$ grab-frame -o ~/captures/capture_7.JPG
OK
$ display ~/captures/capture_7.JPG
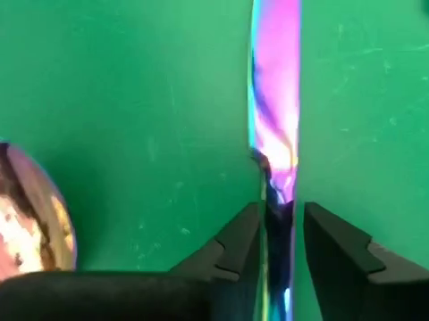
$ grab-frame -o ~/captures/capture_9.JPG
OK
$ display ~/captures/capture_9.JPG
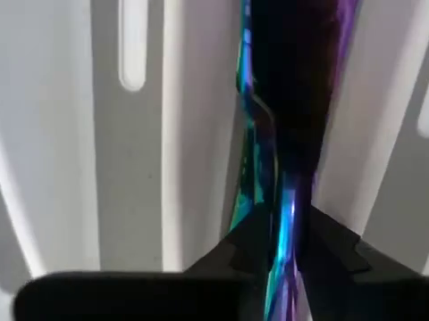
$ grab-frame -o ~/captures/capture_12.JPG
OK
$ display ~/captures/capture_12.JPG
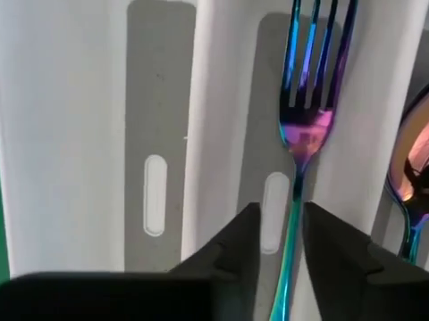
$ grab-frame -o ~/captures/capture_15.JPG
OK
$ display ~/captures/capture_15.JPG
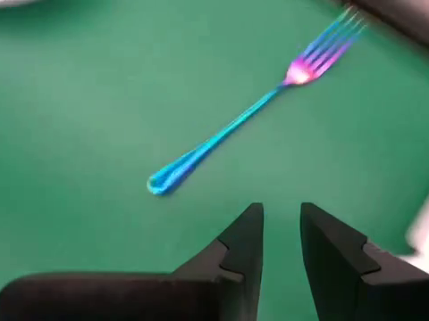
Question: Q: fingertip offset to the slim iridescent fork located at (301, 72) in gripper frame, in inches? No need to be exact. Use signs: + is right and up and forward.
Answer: [+1, +2, +5]

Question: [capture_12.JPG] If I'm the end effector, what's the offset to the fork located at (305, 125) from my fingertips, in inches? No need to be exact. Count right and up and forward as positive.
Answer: [+0, +1, +1]

